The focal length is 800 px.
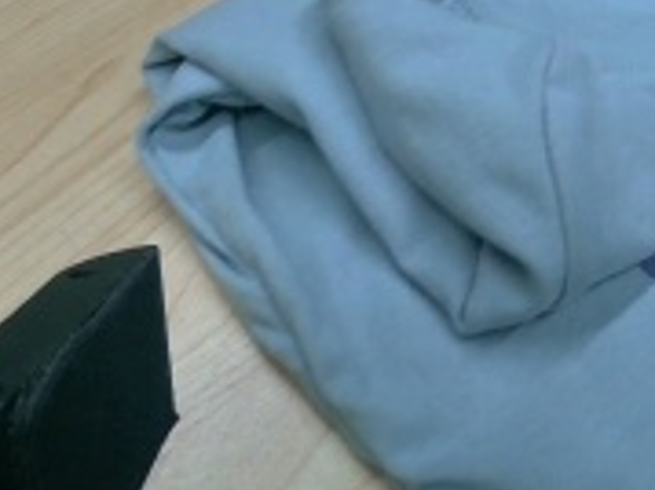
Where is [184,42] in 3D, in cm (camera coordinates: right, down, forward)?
(-3.2, -4.5, 18.5)

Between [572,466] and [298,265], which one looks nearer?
[572,466]

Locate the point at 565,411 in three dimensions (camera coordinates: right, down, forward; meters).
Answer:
(0.046, 0.032, 0.150)

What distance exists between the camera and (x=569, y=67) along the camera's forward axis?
16.0 cm

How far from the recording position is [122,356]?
0.088 metres

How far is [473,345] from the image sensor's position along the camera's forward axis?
15.8 centimetres

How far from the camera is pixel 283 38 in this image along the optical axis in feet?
0.583

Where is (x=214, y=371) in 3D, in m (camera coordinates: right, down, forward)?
(-0.023, 0.026, 0.164)

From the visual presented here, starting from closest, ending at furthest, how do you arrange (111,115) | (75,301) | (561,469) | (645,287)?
(75,301) → (561,469) → (645,287) → (111,115)

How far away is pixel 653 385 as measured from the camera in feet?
0.497

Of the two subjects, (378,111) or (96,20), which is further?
(96,20)

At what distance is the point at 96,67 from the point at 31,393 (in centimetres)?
16.0

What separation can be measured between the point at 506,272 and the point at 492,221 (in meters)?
0.011

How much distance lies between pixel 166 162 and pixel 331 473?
79 millimetres

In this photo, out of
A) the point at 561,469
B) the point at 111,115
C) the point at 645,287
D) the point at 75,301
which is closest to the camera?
the point at 75,301

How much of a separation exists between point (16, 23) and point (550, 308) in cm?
16.5

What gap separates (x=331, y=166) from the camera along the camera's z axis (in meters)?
0.169

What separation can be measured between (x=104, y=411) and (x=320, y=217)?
0.100 meters

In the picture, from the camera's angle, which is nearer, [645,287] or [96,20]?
[645,287]

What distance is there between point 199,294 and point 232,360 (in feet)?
0.059

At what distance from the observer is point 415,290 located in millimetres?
166

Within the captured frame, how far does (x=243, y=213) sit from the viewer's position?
0.168 metres

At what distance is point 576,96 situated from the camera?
157mm
